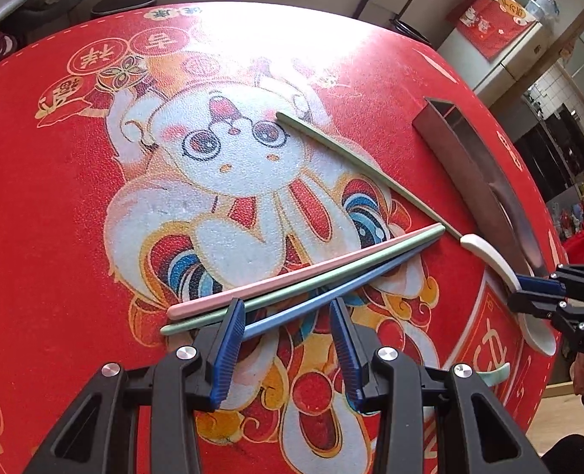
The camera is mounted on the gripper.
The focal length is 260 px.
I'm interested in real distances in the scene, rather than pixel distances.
Between the point at (425, 425) and the point at (296, 237), the distance is 174 mm.
Between the point at (95, 57) and the point at (189, 29), the distance is 117 mm.
Between the point at (255, 429) and the point at (129, 189), the distance is 156 mm.
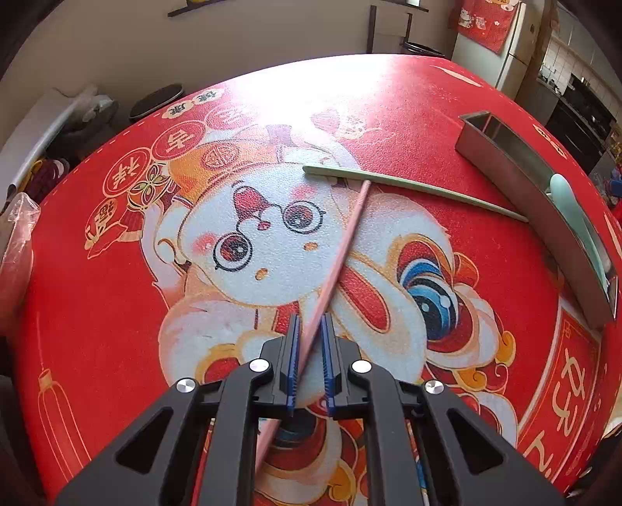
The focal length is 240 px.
Between the point at (311, 375) and the point at (348, 143), the distance is 192 mm.
Between the point at (279, 107) and the point at (177, 88), the distance is 747 mm.
Between the point at (345, 205) and the point at (121, 205), the distance is 211 mm.
